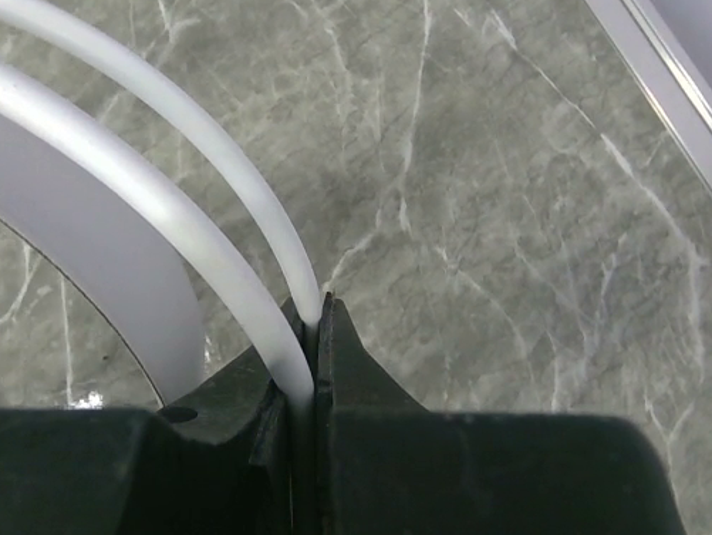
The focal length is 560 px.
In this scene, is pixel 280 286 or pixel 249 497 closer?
pixel 249 497

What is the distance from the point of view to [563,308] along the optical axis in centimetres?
34.9

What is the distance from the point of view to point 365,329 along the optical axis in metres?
0.34

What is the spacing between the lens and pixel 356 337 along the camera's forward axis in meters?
0.12

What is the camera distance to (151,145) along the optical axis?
0.35 metres

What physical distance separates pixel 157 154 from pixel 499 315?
0.781 ft

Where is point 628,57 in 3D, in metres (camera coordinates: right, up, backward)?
(0.183, 0.141, -0.374)

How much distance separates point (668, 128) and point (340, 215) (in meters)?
0.22

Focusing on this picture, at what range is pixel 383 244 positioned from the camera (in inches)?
13.76

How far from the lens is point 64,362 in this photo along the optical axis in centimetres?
33.4

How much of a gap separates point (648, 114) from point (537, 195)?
0.09 metres

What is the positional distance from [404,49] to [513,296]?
176mm

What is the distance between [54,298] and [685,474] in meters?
0.39

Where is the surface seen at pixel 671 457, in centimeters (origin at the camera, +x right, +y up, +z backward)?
(18.6, -11.2, -34.0)

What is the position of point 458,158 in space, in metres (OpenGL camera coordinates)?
(0.065, 0.070, -0.358)

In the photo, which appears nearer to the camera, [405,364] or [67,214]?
[67,214]

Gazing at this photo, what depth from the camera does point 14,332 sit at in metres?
0.34

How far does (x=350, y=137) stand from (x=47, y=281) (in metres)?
0.21

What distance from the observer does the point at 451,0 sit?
37.1 cm

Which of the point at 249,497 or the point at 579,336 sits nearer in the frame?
the point at 249,497

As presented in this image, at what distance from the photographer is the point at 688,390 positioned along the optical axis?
0.34 metres

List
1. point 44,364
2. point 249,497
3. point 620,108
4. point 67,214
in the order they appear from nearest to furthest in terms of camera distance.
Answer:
point 249,497
point 67,214
point 44,364
point 620,108

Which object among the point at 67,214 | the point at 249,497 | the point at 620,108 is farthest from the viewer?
the point at 620,108
